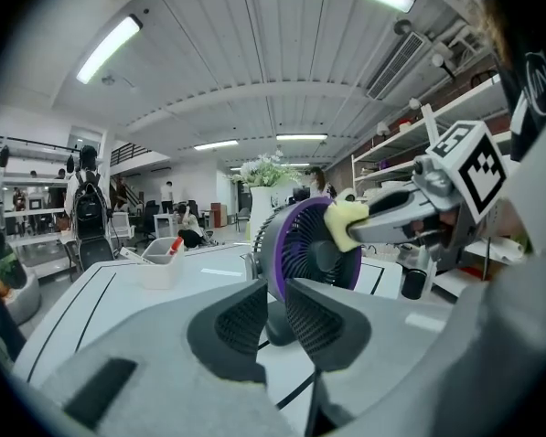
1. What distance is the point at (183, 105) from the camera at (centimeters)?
180.9
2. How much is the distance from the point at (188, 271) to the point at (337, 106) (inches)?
134.7
